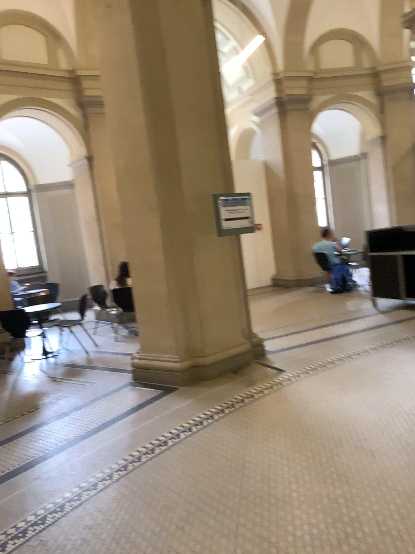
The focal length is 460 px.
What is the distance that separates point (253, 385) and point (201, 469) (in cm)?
151

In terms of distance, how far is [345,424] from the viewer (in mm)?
3248

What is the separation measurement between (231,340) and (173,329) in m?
0.67

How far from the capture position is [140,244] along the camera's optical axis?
468cm

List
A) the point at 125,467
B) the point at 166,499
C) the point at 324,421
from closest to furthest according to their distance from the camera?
the point at 166,499 → the point at 125,467 → the point at 324,421

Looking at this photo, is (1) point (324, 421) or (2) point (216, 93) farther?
(2) point (216, 93)

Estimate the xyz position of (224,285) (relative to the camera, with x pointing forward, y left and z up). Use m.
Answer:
(4.89, -0.17, -0.11)

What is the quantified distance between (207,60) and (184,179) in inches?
50.6

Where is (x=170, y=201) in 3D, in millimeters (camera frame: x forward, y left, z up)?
(4590, 373, 736)

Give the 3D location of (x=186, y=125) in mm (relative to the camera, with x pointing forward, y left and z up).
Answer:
(4609, 224, 1493)

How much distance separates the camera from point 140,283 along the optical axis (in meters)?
4.75

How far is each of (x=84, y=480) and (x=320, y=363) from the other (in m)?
2.61

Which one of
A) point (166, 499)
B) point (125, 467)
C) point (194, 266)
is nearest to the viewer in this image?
point (166, 499)

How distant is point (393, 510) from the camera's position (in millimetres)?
2270

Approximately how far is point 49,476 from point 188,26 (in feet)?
13.7

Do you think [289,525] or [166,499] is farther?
[166,499]

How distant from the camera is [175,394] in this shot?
434cm

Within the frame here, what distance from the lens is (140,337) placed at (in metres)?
4.83

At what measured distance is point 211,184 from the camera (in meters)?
4.74

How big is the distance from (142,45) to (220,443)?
12.2 ft

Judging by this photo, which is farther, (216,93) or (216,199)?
(216,93)

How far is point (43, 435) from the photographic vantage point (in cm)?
374

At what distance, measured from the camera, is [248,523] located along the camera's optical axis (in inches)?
90.4
